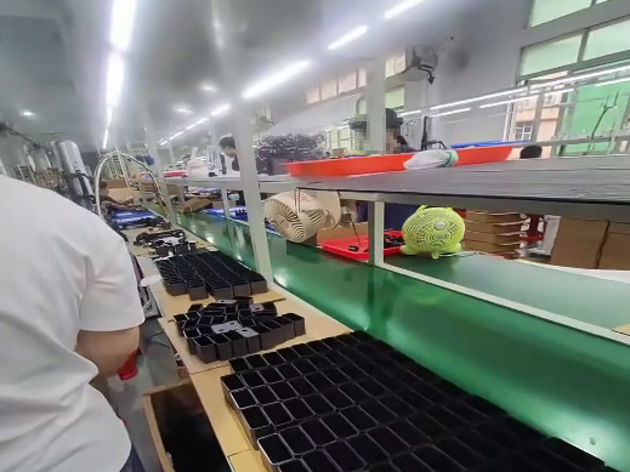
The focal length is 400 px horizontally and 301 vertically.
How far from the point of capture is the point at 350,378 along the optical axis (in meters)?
0.62

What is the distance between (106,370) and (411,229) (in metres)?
1.29

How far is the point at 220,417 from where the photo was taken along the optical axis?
56.0 centimetres

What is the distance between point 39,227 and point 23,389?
0.21m

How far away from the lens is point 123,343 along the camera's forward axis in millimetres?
503

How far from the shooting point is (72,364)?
0.39 meters

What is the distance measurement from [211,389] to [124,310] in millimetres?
286

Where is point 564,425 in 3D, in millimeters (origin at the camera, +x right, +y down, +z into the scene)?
(365, 368, 579)

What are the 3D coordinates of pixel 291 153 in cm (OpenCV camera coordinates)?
(-8.6, -35.3, 144.7)

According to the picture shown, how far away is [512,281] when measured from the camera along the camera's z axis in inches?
67.38

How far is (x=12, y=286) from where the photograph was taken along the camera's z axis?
320 mm

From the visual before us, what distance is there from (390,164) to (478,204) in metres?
0.21

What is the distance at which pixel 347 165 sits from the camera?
2.858ft

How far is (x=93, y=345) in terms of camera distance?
0.47m

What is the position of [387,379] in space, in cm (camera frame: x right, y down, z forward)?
(11.8, 30.4, 62.0)

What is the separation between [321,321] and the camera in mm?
945
